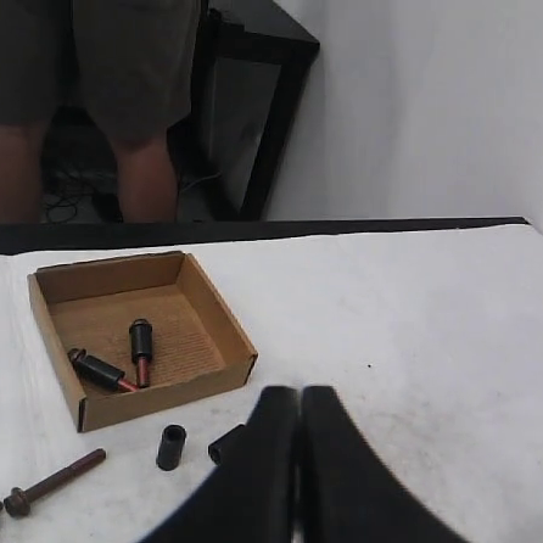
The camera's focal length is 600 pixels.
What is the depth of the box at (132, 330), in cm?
51.5
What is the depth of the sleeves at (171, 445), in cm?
44.7
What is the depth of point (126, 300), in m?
0.591
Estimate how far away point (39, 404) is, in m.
0.476
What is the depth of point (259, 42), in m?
1.453
